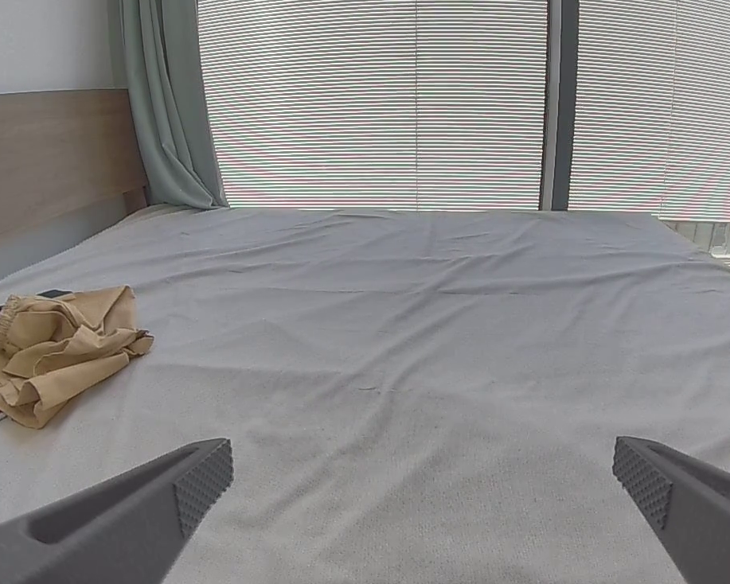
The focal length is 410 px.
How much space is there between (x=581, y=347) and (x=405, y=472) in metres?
0.355

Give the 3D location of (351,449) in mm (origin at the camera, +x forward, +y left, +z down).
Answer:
(462, 18, 178)

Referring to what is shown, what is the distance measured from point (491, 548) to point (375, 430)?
193 millimetres

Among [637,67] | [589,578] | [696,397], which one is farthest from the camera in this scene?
[637,67]

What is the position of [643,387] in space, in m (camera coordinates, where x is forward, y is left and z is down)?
(0.483, -0.372, 0.141)

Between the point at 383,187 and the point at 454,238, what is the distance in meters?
0.514

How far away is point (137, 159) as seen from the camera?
150.3 cm

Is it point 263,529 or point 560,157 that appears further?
point 560,157

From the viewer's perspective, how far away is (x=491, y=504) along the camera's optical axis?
1.217ft

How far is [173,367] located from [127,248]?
0.682m

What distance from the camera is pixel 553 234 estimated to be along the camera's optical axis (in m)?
1.101

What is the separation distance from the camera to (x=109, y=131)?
1.339m

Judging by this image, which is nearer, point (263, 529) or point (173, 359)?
point (263, 529)

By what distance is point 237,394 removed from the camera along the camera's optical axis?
0.562 meters

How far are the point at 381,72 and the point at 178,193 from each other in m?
0.878

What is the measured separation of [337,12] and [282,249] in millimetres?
911

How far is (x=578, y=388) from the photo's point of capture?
1.669ft

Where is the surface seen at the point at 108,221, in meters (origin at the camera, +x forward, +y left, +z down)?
(1.402, 0.954, -0.233)

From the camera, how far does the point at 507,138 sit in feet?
4.605

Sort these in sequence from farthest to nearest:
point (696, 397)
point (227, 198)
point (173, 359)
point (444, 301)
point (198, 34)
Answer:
point (227, 198) → point (198, 34) → point (444, 301) → point (173, 359) → point (696, 397)

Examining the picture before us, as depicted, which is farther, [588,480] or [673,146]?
[673,146]

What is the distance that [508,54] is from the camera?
1278 millimetres

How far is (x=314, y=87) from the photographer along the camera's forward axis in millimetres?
1404
